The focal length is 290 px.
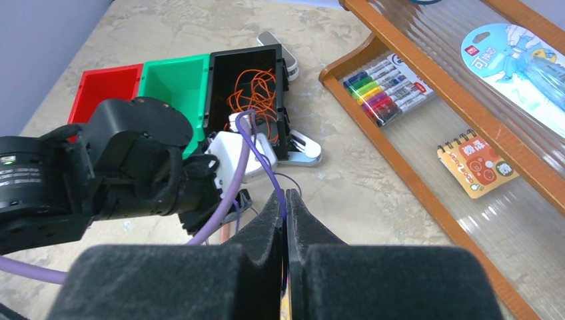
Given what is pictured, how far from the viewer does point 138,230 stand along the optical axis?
1.545ft

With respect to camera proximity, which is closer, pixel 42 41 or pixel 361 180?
pixel 361 180

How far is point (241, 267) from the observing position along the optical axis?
3.5cm

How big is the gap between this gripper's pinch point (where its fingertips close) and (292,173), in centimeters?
31.3

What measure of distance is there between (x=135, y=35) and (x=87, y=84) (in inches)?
8.00

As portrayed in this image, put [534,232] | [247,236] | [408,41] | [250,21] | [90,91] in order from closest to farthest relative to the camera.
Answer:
1. [247,236]
2. [408,41]
3. [534,232]
4. [90,91]
5. [250,21]

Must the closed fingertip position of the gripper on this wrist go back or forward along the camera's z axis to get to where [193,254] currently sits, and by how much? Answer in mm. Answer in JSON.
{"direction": "back", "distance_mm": 116}

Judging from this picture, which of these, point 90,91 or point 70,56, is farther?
point 70,56

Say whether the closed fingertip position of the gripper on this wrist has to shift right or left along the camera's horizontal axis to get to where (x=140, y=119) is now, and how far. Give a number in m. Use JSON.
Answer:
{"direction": "left", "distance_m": 0.108}

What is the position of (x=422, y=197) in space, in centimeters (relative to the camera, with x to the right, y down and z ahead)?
(18.4, 4.4, 39.5)

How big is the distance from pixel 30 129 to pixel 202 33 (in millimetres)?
410

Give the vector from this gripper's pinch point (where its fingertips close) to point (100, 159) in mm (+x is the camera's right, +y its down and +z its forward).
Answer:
(-134, -19, 58)

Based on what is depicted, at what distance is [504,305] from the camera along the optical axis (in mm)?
351

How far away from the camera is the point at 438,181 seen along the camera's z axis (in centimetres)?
41.4

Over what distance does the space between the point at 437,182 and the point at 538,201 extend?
0.418 feet

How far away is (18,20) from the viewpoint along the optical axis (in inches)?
23.02

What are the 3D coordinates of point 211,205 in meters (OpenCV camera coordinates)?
(-0.084, 0.044, 0.318)

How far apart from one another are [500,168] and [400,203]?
0.451 feet

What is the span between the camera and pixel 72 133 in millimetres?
235

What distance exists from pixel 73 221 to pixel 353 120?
1.295 ft

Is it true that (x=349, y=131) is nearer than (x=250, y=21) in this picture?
Yes

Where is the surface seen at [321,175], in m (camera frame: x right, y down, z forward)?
(0.052, 0.017, 0.454)

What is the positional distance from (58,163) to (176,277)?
0.829 ft

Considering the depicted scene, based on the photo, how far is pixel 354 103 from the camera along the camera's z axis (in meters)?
0.464

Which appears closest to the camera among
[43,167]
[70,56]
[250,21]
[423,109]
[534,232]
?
[43,167]

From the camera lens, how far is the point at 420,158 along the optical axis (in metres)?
0.430

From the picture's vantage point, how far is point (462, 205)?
1.307 feet
